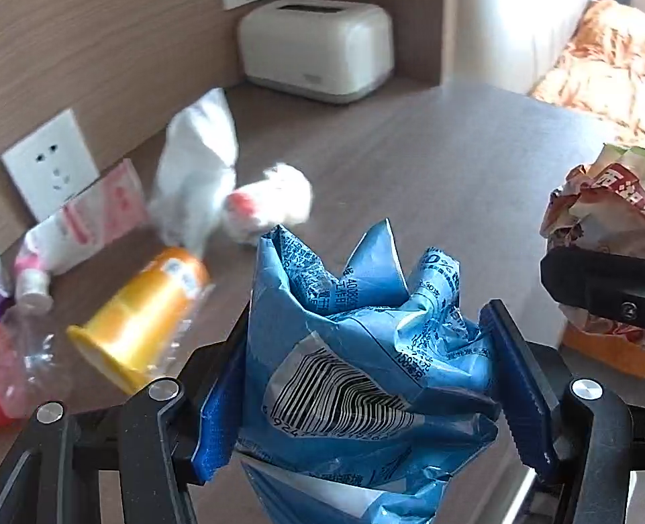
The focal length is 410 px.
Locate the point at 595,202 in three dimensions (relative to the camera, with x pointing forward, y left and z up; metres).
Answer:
(0.103, -0.081, 0.016)

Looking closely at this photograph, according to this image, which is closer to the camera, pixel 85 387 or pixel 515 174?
pixel 85 387

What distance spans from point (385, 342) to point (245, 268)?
0.215 metres

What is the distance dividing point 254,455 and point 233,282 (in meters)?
0.187

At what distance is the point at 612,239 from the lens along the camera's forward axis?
0.329ft

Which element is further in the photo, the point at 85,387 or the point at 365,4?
the point at 365,4

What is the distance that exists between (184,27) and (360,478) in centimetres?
45.6

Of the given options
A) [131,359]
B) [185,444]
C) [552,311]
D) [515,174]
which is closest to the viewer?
[185,444]

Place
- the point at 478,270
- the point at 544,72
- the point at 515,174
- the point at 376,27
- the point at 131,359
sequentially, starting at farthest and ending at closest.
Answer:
the point at 544,72, the point at 376,27, the point at 515,174, the point at 478,270, the point at 131,359

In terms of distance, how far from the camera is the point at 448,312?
3.90 inches

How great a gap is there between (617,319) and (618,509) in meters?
0.067

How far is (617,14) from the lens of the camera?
115.8cm

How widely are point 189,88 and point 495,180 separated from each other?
1.146 ft

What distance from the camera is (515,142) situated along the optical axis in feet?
1.138

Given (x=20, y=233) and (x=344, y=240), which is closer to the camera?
(x=344, y=240)

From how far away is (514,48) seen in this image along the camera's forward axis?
2.116ft

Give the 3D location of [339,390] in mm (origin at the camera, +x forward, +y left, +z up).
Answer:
(84, -3, -27)

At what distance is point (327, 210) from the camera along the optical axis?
0.314 m

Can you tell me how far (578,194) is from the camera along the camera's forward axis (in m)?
0.107

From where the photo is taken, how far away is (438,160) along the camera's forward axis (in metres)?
0.341

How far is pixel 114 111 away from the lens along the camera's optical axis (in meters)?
0.372

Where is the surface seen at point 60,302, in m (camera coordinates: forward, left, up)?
(0.281, 0.209, -0.038)

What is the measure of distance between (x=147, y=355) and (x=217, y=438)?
0.501 ft
